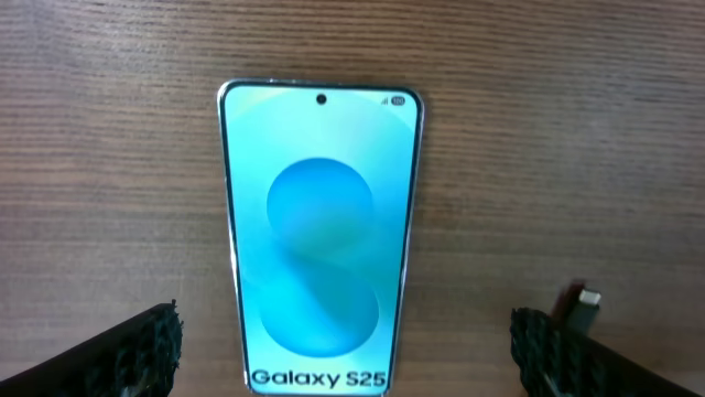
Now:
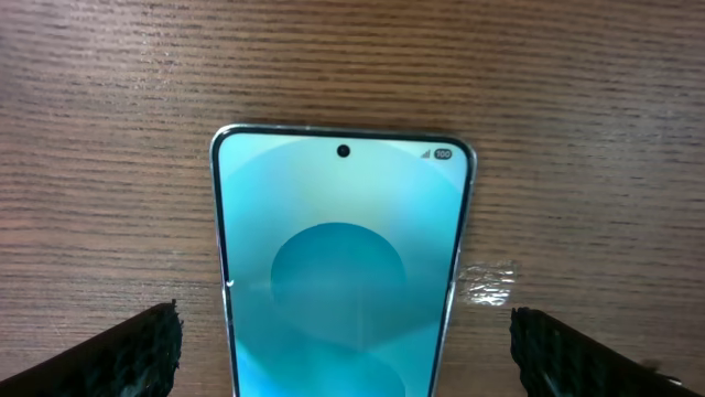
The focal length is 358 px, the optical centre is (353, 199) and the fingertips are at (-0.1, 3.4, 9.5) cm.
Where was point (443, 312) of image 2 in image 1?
[404, 237]
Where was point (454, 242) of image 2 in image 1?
[410, 175]
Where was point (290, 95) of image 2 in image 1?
[279, 57]
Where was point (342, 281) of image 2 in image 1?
[324, 207]
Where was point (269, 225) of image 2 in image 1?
[265, 162]
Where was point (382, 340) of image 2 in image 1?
[357, 259]
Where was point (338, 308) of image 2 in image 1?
[321, 231]
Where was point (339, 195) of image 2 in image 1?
[319, 136]
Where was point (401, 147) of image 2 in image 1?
[366, 95]
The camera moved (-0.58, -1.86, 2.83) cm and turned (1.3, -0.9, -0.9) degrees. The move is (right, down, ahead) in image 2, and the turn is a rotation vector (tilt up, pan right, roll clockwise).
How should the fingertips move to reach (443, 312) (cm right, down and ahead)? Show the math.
In image 1: (404, 237)
Lens distortion: small
Corrected for the turn = (404, 237) rotated by (-1.3, 0.9, 0.9) degrees = (409, 246)
Disparity in y = 246 - 312 = -66 px
Pixels from centre = 246 - 199 = 47 px
Depth = (focal length · move down - pixels from centre · move ahead) / disparity = (358 · (-1.86) - 47 · 2.83) / (-66) = (-665.88 - 133.01) / (-66) = -798.89 / (-66) = 12.1 cm
Right of the camera = (x - centre x) · depth / focal length = (443 - 353) · 12.1 / 358 = 3.0 cm
Down from the camera = (y - centre y) · depth / focal length = (312 - 199) · 12.1 / 358 = 3.8 cm
From the fingertips = (right, down, depth) - fingertips = (3.0, 3.8, 12.1) - (-0.1, 3.4, 9.5) = (3.1, 0.4, 2.6) cm
If I closed now, would that point be between the fingertips? no
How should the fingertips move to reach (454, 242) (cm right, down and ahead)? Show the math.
In image 1: (410, 175)
Lens distortion: small
Corrected for the turn = (410, 175) rotated by (-1.3, 0.9, 0.9) degrees = (416, 184)
Disparity in y = 184 - 242 = -58 px
Pixels from centre = 184 - 199 = -15 px
Depth = (focal length · move down - pixels from centre · move ahead) / disparity = (358 · (-1.86) - (-15) · 2.83) / (-58) = (-665.88 - (-42.45)) / (-58) = -623.43 / (-58) = 10.7 cm
Right of the camera = (x - centre x) · depth / focal length = (454 - 353) · 10.7 / 358 = 3.0 cm
Down from the camera = (y - centre y) · depth / focal length = (242 - 199) · 10.7 / 358 = 1.3 cm
From the fingertips = (right, down, depth) - fingertips = (3.0, 1.3, 10.7) - (-0.1, 3.4, 9.5) = (3.1, -2.1, 1.2) cm
If I closed now, would that point be between the fingertips? no
